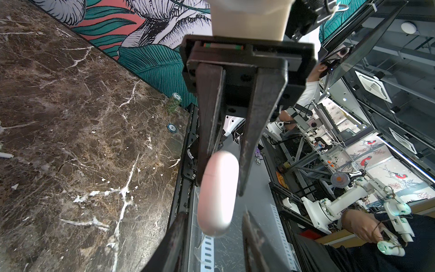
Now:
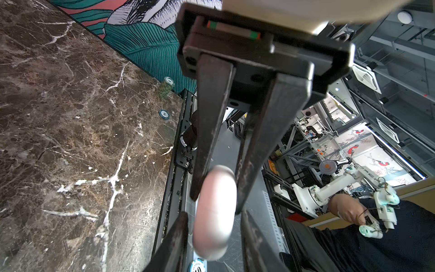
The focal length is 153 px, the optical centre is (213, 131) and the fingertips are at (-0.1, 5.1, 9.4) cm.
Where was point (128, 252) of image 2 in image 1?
[136, 263]
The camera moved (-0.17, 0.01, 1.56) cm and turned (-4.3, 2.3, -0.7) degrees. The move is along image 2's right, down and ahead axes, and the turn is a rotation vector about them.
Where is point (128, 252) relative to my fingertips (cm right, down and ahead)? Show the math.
Same point in image 1: (136, 263)
Lens distortion: small
Without the rotation = (136, 263) rotated by (4.3, -2.3, 0.7) degrees = (131, 246)
Parallax in y = 246 - 252 = -6 px, too small to triangulate
Depth ~ 26.4 cm
Right of the camera ~ -14.6 cm
Down from the camera ~ 19.6 cm
From the fingertips = (right, down, depth) - fingertips = (-14.6, 19.6, 26.4) - (-0.1, 5.1, 9.4) = (-14.5, 14.5, 17.0) cm
Between the fingers? no
